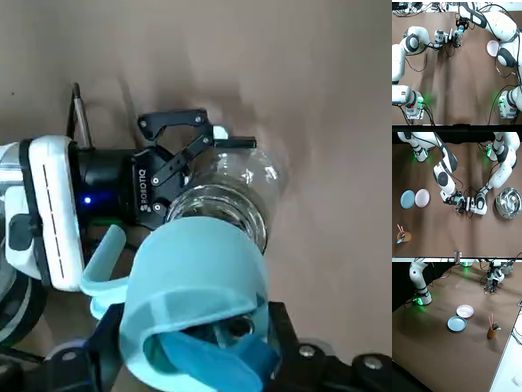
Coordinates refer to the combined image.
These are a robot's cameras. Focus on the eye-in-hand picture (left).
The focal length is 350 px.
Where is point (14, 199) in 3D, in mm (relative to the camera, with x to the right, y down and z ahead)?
(-152, 3, 298)

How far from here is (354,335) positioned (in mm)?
371

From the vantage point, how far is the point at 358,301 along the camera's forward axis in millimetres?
359

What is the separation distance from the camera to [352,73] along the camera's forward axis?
0.298 meters

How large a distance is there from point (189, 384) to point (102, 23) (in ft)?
1.092

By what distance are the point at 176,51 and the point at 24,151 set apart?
17.3 centimetres

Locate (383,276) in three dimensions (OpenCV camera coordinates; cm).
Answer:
(19.5, 8.4, 34.4)

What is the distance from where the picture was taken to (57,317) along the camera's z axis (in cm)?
46.6

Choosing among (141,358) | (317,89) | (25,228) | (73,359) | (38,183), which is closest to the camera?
(73,359)

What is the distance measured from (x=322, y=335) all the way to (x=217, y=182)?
0.805 ft

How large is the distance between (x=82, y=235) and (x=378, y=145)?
27.1cm

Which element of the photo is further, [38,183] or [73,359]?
[38,183]

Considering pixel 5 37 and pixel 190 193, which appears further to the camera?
pixel 5 37

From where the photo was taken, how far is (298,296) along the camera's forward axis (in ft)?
1.226

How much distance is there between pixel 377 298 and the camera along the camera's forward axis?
0.353 m

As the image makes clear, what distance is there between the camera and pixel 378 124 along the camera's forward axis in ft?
0.999

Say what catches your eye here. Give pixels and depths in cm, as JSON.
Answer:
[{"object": "jar", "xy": [230, 187], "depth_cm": 25.2}, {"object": "lid", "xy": [189, 299], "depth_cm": 12.3}]

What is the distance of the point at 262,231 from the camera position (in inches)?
9.38
